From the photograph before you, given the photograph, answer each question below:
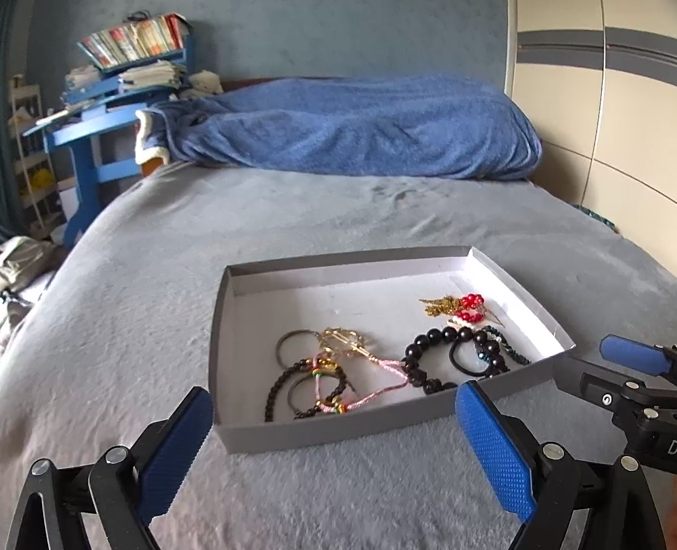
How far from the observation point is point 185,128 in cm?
84.0

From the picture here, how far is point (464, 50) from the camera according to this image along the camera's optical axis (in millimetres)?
1463

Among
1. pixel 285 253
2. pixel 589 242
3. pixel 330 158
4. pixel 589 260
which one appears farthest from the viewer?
pixel 330 158

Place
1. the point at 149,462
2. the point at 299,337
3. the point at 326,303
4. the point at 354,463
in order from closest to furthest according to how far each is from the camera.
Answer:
the point at 149,462
the point at 354,463
the point at 299,337
the point at 326,303

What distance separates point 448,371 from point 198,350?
0.213 meters

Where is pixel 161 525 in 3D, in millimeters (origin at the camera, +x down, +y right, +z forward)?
(142, -104, 115)

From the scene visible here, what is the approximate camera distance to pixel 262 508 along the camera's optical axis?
13.8cm

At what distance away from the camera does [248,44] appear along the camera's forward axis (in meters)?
1.302

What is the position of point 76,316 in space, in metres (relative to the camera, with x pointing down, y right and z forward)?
(0.039, -0.292, 0.256)

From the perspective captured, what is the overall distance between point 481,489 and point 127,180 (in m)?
1.974

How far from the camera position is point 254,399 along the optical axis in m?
0.208

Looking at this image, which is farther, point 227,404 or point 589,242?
point 589,242

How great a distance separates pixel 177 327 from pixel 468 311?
29.1 cm

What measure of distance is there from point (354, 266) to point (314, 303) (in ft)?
0.199

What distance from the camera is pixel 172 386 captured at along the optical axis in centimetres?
21.1

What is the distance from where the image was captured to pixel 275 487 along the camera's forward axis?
152 millimetres

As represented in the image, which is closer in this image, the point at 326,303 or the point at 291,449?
the point at 291,449

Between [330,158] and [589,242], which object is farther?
[330,158]

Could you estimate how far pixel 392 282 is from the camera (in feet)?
1.143

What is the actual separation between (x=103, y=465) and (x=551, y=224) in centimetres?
81.3

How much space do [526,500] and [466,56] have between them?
2161mm

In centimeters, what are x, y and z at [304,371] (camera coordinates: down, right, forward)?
(7.4, -2.7, 23.3)

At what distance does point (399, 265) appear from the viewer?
1.151ft
